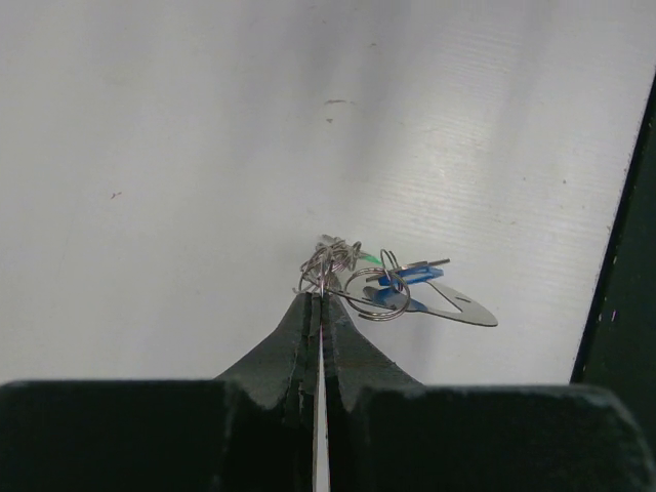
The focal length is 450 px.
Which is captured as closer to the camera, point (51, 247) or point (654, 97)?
point (654, 97)

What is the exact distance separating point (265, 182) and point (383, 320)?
0.497 ft

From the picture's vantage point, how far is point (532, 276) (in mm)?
340

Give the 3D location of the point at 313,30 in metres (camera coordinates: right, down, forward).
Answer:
(-0.013, -0.184, 0.379)

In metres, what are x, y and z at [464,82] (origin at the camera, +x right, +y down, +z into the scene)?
(0.109, -0.130, 0.355)

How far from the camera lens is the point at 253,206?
1.254 feet

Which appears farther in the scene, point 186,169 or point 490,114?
point 186,169

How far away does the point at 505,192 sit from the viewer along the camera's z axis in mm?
346

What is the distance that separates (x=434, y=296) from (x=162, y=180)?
257mm

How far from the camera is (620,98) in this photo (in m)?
0.334

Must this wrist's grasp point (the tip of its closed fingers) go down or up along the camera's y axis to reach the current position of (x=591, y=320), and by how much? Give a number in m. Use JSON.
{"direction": "down", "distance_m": 0.036}

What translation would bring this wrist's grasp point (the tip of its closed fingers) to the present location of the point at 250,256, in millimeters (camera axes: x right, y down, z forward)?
(-64, -10, 232)

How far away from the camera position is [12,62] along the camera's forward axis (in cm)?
43.2

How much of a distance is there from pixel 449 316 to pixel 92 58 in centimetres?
39.9

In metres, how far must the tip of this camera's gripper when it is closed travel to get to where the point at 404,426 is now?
0.118

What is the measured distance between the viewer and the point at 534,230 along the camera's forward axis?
34.1 cm

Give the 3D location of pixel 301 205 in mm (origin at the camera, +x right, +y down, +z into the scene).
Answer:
(-22, -34, 375)

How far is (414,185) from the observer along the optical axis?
35.9 centimetres

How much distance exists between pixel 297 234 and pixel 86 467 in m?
0.346

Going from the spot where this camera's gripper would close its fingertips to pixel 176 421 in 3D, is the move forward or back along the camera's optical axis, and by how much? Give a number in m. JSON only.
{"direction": "back", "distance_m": 0.117}

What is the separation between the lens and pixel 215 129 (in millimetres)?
391

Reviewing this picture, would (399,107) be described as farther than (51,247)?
No

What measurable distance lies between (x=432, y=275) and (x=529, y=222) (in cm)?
8.4

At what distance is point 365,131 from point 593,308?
223 millimetres

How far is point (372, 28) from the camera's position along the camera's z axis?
0.370 m
